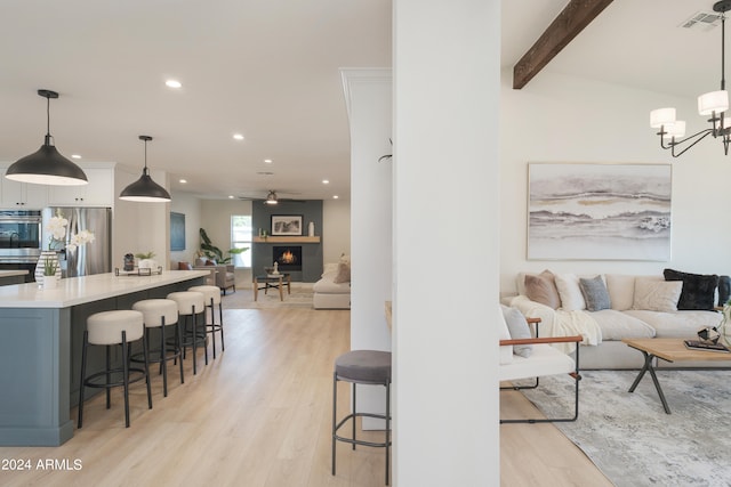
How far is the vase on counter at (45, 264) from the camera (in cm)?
333.6
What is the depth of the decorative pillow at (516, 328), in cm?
293.0
